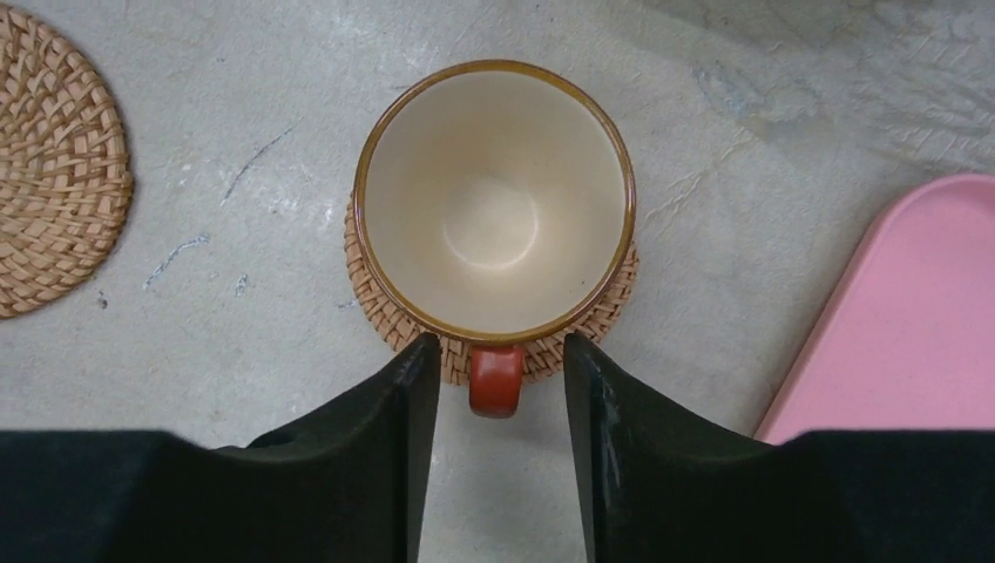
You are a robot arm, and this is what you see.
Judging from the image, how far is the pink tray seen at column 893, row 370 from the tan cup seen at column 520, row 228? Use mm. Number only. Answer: 143
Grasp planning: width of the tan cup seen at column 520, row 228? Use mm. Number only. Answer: 63
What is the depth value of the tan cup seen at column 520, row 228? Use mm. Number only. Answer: 165
